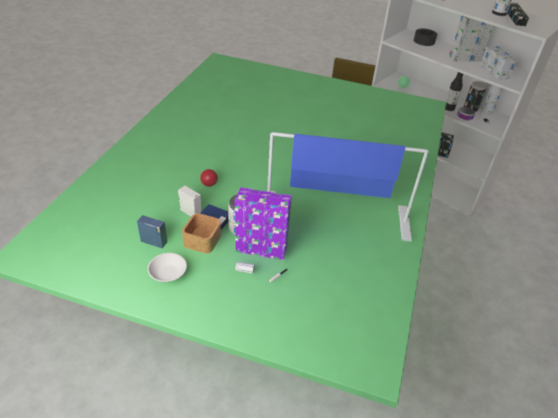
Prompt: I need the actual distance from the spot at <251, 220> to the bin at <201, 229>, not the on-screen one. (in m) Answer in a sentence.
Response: A string stretched from the spot at <251, 220> to the bin at <201, 229> would measure 0.2 m.

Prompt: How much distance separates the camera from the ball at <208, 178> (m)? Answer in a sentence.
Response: The depth at the ball at <208, 178> is 1.6 m.

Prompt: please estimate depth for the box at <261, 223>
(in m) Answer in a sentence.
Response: Relative to the camera, the box at <261, 223> sits at a depth of 1.4 m.

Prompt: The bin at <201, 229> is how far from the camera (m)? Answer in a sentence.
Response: The camera is separated from the bin at <201, 229> by 1.5 m.

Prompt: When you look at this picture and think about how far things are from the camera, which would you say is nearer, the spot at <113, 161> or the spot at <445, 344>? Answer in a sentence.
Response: Out of the spot at <113, 161> and the spot at <445, 344>, closest to the camera is the spot at <113, 161>.

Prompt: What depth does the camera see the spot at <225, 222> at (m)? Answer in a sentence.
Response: The camera sees the spot at <225, 222> at a depth of 1.5 m.

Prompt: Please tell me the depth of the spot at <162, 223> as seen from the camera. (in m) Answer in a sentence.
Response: The spot at <162, 223> lies at roughly 1.4 m from the camera.

